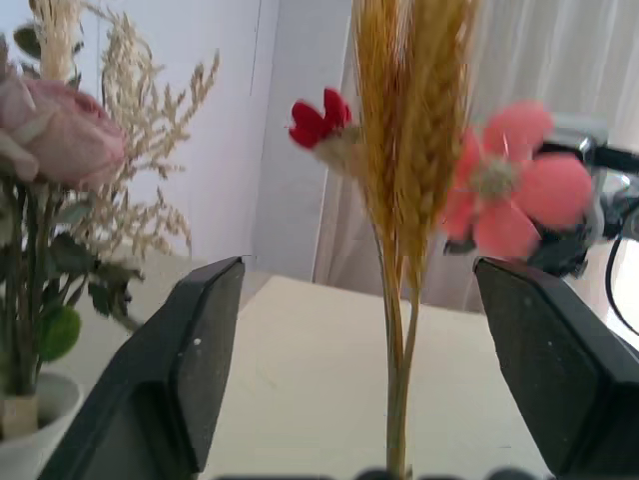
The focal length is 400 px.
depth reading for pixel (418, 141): 106 millimetres
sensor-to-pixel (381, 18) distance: 104 millimetres
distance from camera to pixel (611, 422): 60 millimetres
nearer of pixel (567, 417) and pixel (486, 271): pixel (567, 417)
